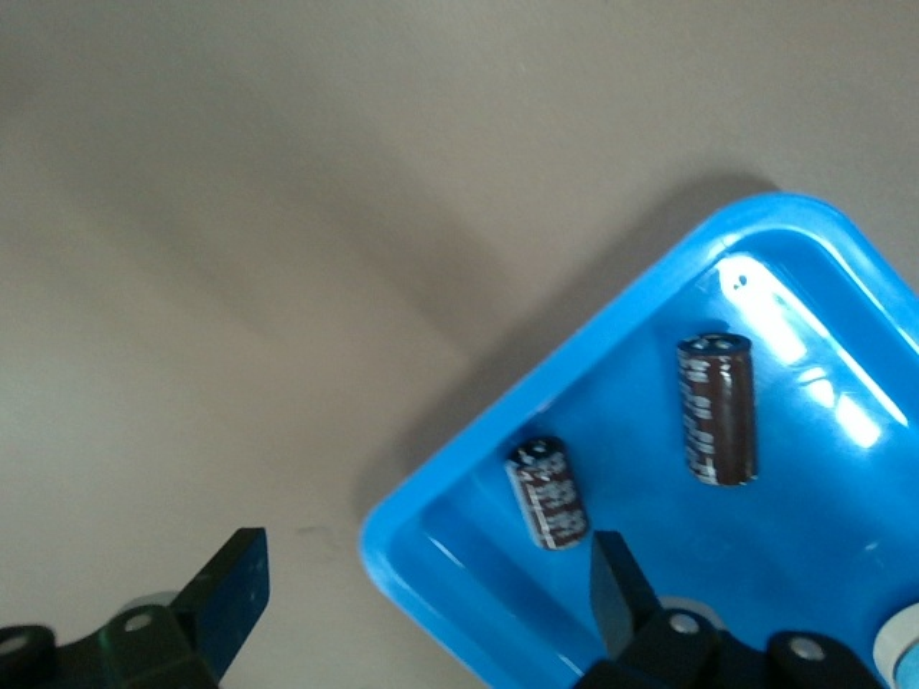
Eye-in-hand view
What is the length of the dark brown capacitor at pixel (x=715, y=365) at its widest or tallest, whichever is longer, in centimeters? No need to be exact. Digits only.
6
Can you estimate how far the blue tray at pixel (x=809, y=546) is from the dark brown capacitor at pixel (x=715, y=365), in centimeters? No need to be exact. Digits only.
12
